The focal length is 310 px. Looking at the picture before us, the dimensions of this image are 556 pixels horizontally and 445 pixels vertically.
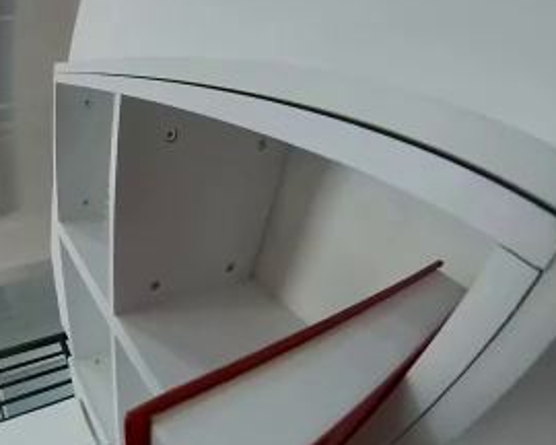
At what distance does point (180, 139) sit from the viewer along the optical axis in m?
0.305

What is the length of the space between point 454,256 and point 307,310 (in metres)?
0.206

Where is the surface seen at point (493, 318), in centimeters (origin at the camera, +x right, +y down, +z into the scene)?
(7.0, 2.7, 9.0)

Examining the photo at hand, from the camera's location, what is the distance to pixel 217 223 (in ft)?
1.292

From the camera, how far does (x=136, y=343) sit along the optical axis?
1.022 feet

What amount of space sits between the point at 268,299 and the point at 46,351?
2.474 meters

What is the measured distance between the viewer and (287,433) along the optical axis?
3.06 inches

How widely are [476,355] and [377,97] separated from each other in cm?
9.6

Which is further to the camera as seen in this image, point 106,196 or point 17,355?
point 17,355

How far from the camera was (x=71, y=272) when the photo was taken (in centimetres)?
56.1

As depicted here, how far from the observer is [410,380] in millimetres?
110

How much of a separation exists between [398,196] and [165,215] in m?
0.254

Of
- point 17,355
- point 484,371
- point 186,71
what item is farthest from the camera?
point 17,355

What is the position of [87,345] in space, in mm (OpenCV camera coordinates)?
(-480, 298, 652)

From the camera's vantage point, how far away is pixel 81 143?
47.8 centimetres

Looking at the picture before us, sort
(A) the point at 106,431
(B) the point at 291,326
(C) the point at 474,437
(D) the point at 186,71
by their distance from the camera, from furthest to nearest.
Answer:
(A) the point at 106,431 → (B) the point at 291,326 → (C) the point at 474,437 → (D) the point at 186,71

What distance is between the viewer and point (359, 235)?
37.7 centimetres

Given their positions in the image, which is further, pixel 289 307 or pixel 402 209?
pixel 289 307

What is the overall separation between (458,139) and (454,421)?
9.8 centimetres

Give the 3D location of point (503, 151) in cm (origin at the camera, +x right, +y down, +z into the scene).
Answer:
(6.9, -2.4, 9.0)

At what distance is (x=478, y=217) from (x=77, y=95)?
55.5cm

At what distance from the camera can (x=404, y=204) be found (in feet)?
1.114

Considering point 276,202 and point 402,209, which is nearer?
point 402,209
